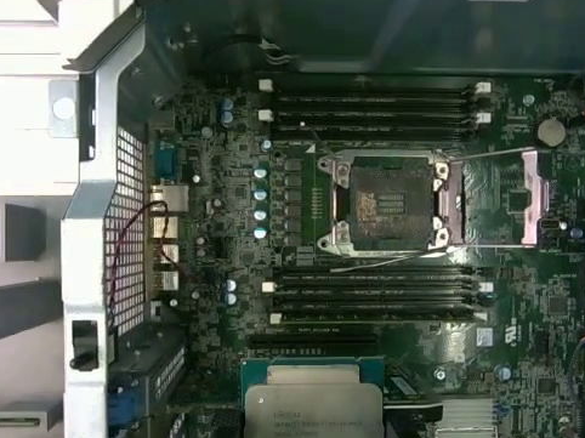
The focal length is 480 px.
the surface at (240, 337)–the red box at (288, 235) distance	red box not visible
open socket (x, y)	(395, 202)
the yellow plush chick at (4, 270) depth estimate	not found
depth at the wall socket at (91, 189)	not in frame
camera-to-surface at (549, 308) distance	13.5 in
